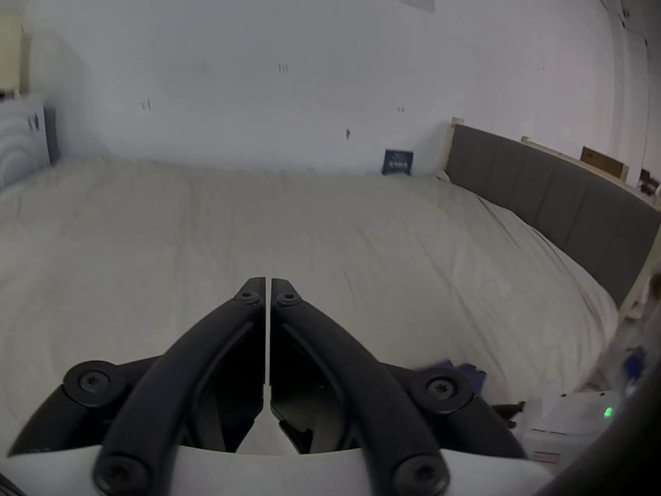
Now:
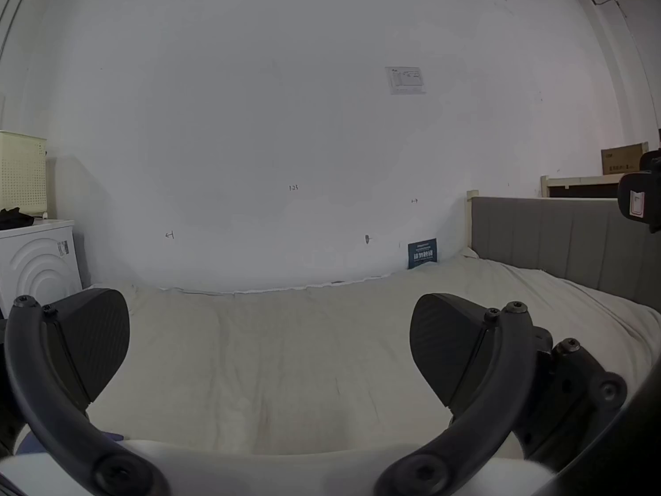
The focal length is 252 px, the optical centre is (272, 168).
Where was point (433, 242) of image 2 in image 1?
[410, 155]
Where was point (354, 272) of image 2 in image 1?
[329, 165]
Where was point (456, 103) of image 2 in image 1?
[461, 33]
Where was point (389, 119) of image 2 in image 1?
[393, 24]
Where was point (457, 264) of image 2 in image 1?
[430, 182]
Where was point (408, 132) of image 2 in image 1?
[409, 43]
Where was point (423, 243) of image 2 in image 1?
[400, 154]
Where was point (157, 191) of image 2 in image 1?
[138, 58]
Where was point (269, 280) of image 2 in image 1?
[244, 160]
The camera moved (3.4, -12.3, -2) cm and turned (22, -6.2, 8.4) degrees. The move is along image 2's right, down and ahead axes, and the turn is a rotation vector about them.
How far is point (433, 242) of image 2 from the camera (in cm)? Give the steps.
Same point in image 1: (410, 155)
Lens distortion: too large to triangulate
Estimated depth ≈ 111.1 cm
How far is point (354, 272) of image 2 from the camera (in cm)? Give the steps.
Same point in image 1: (329, 165)
Lens distortion: too large to triangulate
Estimated depth ≈ 112.2 cm
